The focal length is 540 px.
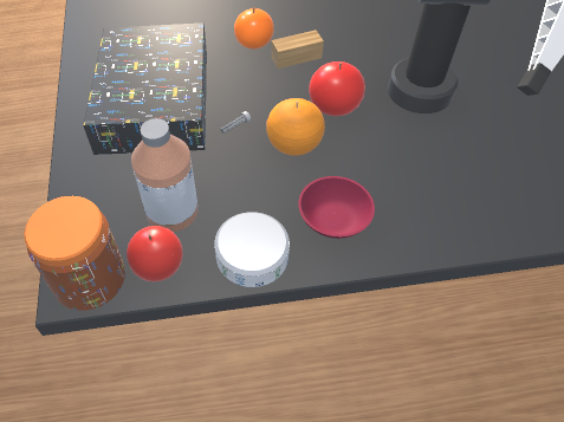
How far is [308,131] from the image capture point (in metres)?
0.68

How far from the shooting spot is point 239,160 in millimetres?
726

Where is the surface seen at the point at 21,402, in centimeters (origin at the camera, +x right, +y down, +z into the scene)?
(-63.0, 46.6, 125.9)

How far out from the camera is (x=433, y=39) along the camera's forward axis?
27.74 inches

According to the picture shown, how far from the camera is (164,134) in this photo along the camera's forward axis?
0.55 m

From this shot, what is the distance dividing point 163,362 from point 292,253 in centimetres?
82.5

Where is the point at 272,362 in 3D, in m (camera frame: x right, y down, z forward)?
(-0.026, 0.373, 1.353)

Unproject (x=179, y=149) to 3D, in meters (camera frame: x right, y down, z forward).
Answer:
(-0.112, -0.067, 0.577)

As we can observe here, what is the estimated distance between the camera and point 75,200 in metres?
0.54

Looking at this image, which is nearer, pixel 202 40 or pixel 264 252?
pixel 264 252

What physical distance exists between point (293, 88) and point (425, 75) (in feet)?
0.61

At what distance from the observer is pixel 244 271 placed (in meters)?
0.59

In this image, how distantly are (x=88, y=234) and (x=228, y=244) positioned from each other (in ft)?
0.53

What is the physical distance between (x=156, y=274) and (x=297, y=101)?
27.9cm

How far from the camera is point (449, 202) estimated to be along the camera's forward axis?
27.42 inches

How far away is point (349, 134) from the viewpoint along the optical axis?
0.76 m

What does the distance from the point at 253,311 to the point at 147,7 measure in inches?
32.26

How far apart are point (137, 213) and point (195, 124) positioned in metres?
0.14

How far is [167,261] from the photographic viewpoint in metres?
0.58
